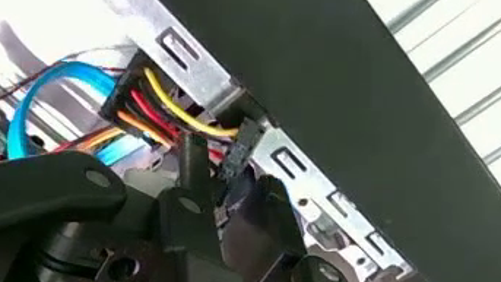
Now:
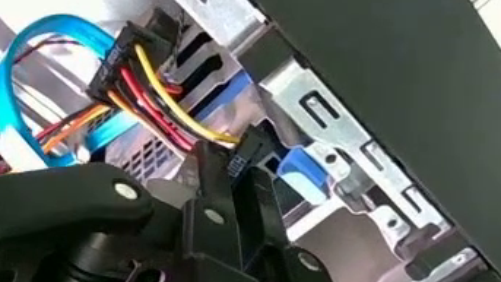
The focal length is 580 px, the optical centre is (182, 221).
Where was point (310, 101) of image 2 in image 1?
[280, 155]
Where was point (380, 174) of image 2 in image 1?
[345, 220]
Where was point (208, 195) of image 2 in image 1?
moved
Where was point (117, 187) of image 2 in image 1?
moved
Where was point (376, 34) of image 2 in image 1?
[337, 103]
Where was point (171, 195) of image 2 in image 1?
moved
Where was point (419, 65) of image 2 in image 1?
[378, 130]
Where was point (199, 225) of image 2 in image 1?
moved
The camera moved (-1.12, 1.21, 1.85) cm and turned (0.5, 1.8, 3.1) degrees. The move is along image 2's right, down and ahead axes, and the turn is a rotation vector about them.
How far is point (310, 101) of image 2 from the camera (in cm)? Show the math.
In image 1: (280, 155)
Lens distortion: small
Without the rotation = (280, 155) rotated by (-0.5, -1.8, -3.1) degrees = (258, 156)
Parallax in y = 156 - 101 = 55 px
Pixels from centre = 156 - 221 = -65 px
Depth = (focal length * move down - pixels from centre * move ahead) / parallax = (580 * 1.21 - (-65) * 1.85) / 55 = (701.8 - (-120.25)) / 55 = 822.05 / 55 = 14.9 cm
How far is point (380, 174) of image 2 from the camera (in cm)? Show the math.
In image 1: (345, 220)
Lens distortion: small
Without the rotation = (345, 220) rotated by (-0.5, -1.8, -3.1) degrees = (325, 217)
Parallax in x = 325 - 380 = -55 px
Pixels from centre = 325 - 182 = 143 px
Depth = (focal length * move right - pixels from centre * move ahead) / parallax = (580 * (-1.12) - 143 * 1.85) / (-55) = (-649.6 - 264.55) / (-55) = -914.15 / (-55) = 16.6 cm
